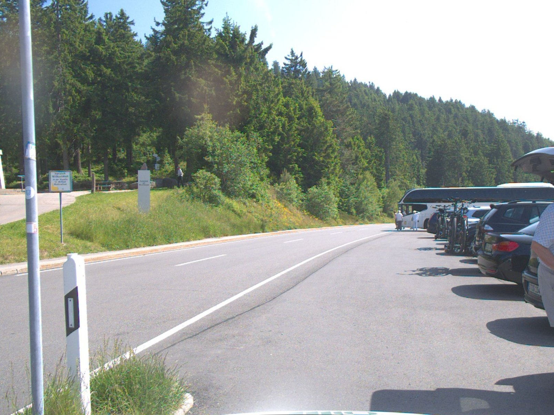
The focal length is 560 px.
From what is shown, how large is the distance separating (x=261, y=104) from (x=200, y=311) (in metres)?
49.0

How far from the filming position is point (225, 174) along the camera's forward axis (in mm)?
45314

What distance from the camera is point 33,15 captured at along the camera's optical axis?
304 cm

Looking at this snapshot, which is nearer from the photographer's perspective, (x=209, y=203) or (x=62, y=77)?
(x=209, y=203)

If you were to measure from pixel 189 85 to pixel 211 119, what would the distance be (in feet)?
33.3

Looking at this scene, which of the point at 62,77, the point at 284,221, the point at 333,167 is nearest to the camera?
the point at 284,221

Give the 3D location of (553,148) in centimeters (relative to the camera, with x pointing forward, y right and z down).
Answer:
(421, 213, -43)

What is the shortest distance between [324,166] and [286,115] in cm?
955

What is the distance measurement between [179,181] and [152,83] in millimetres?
15727

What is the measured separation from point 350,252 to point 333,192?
49.8 m

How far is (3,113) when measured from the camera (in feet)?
187

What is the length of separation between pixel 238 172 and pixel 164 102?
693 inches

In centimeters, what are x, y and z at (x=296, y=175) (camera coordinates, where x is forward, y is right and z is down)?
(7165, 255, -395)

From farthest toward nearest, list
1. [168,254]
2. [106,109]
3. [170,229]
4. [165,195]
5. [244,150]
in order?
[106,109] → [244,150] → [165,195] → [170,229] → [168,254]

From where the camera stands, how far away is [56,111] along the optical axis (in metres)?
59.8

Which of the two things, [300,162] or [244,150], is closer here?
[244,150]

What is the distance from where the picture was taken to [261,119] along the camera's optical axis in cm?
5569

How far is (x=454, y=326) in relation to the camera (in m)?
7.06

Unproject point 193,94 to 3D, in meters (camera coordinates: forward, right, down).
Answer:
(56.48, -8.35, -10.79)

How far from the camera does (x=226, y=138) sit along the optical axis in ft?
152

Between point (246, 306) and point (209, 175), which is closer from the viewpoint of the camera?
point (246, 306)

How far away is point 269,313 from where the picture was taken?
8.05 metres

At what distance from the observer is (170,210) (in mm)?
33724
